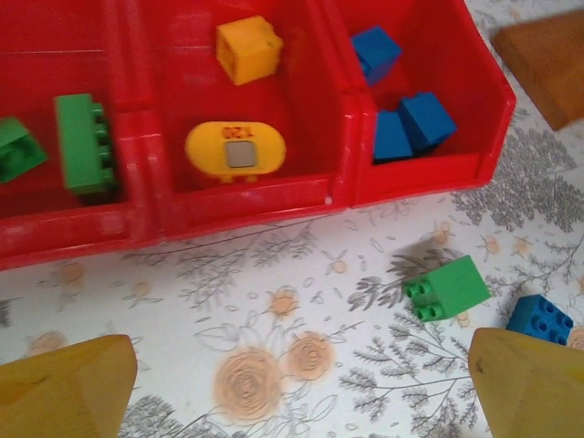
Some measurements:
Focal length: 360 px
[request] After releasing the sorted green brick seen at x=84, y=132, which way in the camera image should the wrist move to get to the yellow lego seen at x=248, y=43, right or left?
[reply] Right
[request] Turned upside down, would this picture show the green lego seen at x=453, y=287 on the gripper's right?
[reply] No
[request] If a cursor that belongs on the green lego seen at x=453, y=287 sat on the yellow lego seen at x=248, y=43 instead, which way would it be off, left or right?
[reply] Left
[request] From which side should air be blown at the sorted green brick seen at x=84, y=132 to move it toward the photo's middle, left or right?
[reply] Left
